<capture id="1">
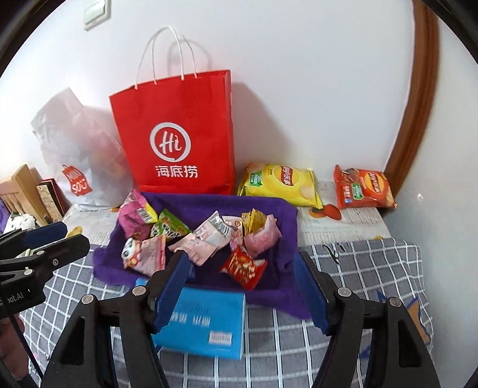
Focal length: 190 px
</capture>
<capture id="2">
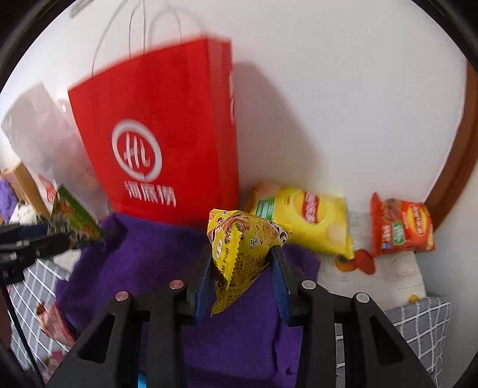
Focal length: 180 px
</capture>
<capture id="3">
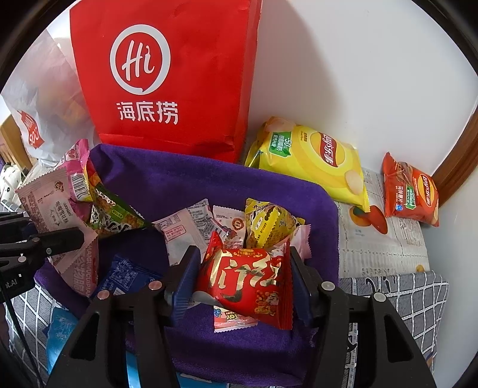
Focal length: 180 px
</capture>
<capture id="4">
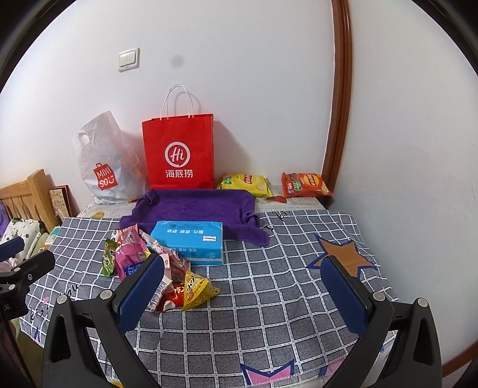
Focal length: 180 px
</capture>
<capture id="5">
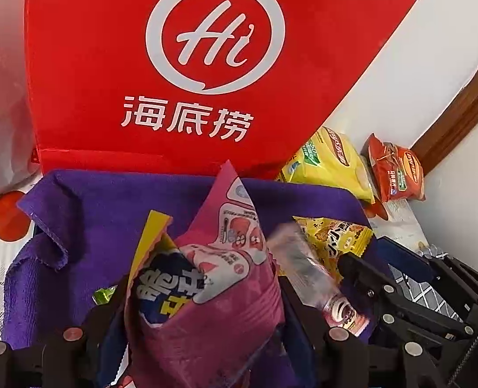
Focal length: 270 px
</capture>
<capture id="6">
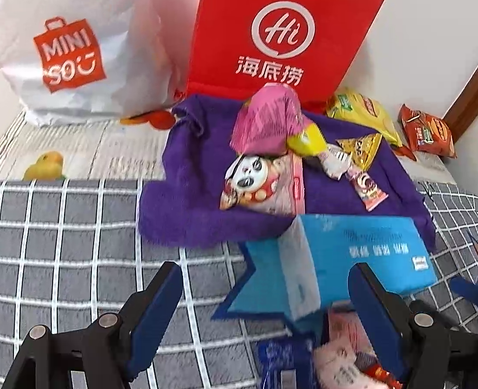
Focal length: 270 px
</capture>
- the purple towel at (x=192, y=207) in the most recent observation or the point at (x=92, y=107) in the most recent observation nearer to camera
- The purple towel at (x=192, y=207) in the most recent observation
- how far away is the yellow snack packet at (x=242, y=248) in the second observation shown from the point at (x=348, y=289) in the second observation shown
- 22.2cm
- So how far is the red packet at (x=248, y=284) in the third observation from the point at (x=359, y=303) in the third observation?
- 5.8cm
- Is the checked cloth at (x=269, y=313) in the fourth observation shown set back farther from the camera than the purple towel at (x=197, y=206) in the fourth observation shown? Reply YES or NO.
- NO
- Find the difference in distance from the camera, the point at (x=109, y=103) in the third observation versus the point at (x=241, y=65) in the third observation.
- 4.3cm
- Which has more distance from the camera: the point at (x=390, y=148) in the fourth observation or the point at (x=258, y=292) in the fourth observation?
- The point at (x=390, y=148) in the fourth observation
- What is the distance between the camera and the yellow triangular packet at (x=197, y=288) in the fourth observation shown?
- 24.8cm
